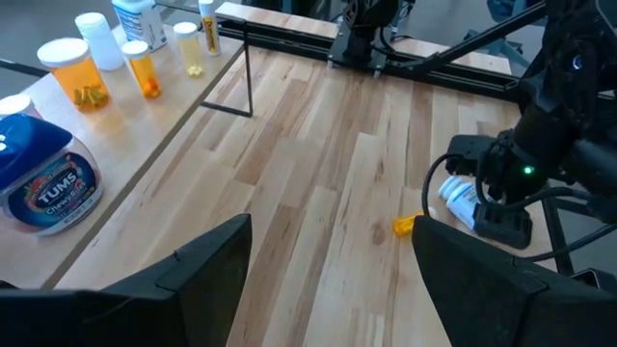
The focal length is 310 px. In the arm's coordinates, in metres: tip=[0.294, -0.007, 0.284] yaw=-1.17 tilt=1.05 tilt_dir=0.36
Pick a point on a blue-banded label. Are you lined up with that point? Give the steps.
Blue-banded label: pixel (59, 194)
Going straight down, the gripper lands: below the picture
Error right in the picture ≈ -0.199 m
Error up in the picture ≈ 0.087 m
Picture right, in the arm's axes = (cos(yaw), sin(yaw)) = (cos(-1.17), sin(-1.17)) = (0.390, -0.921)
Picture up, in the arm's axes = (-sin(yaw), cos(yaw)) = (0.921, 0.390)
Move = error right × picture right + error up × picture up = -0.199 × (0.390, -0.921) + 0.087 × (0.921, 0.390) = (0.003, 0.217) m
New position = tip + move = (0.294, -0.007) + (0.003, 0.217) = (0.297, 0.210) m
Length of the move = √(0.003² + 0.217²) = 0.217 m
Lined up (within 0.02 m)? 0.217 ≥ 0.02, so no
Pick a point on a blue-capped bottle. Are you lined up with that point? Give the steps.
Blue-capped bottle: pixel (50, 174)
Going straight down, the gripper lands: below the picture
Error right in the picture ≈ -0.197 m
Error up in the picture ≈ 0.091 m
Picture right, in the arm's axes = (cos(yaw), sin(yaw)) = (cos(-1.17), sin(-1.17)) = (0.390, -0.921)
Picture up, in the arm's axes = (-sin(yaw), cos(yaw)) = (0.921, 0.390)
Move = error right × picture right + error up × picture up = -0.197 × (0.390, -0.921) + 0.091 × (0.921, 0.390) = (0.007, 0.217) m
New position = tip + move = (0.294, -0.007) + (0.007, 0.217) = (0.301, 0.210) m
Length of the move = √(0.007² + 0.217²) = 0.217 m
Lined up (within 0.02 m)? 0.217 ≥ 0.02, so no
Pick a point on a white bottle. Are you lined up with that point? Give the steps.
White bottle: pixel (145, 25)
Going straight down, the gripper lands: below the picture
Error right in the picture ≈ -0.220 m
Error up in the picture ≈ 0.356 m
Picture right, in the arm's axes = (cos(yaw), sin(yaw)) = (cos(-1.17), sin(-1.17)) = (0.390, -0.921)
Picture up, in the arm's axes = (-sin(yaw), cos(yaw)) = (0.921, 0.390)
Move = error right × picture right + error up × picture up = -0.220 × (0.390, -0.921) + 0.356 × (0.921, 0.390) = (0.242, 0.341) m
New position = tip + move = (0.294, -0.007) + (0.242, 0.341) = (0.536, 0.334) m
Length of the move = √(0.242² + 0.341²) = 0.418 m
Lined up (within 0.02 m)? 0.418 ≥ 0.02, so no
